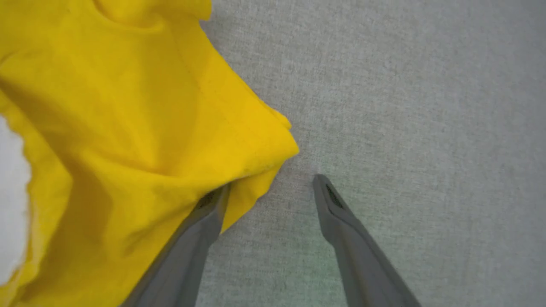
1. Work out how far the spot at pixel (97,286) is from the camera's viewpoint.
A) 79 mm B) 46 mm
A
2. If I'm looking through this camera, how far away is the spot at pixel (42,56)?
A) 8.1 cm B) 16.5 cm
A
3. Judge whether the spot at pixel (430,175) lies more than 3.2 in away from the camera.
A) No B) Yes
B
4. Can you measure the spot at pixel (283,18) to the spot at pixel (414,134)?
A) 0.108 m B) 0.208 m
A
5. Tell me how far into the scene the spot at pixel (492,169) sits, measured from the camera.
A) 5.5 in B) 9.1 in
A
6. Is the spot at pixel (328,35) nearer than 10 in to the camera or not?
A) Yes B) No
A
